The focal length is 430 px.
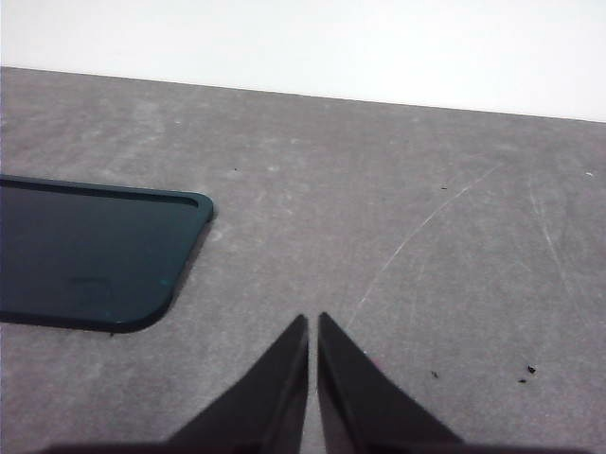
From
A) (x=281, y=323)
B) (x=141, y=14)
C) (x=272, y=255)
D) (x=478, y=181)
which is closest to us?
(x=281, y=323)

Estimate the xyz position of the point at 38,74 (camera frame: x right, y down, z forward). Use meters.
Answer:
(-0.425, -0.237, 0.667)

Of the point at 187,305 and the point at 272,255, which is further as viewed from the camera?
the point at 272,255

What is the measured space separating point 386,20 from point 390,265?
436mm

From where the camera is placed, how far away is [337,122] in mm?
601

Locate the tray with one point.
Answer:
(96, 260)

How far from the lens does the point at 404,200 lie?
429 millimetres

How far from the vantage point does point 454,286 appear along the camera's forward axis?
12.70 inches

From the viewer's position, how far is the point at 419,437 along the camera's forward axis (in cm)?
6.6

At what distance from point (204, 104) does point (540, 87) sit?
51.0cm

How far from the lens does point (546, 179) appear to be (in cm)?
50.0

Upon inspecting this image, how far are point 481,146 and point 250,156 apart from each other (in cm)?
31.0

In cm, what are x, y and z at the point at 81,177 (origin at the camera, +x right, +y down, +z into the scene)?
(-22.0, -4.7, 41.3)

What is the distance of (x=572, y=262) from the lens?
0.36m

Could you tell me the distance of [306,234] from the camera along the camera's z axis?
1.197 ft

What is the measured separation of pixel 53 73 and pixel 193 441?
770 mm

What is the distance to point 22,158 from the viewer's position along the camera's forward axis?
1.425ft

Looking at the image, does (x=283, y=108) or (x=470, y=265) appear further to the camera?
(x=283, y=108)
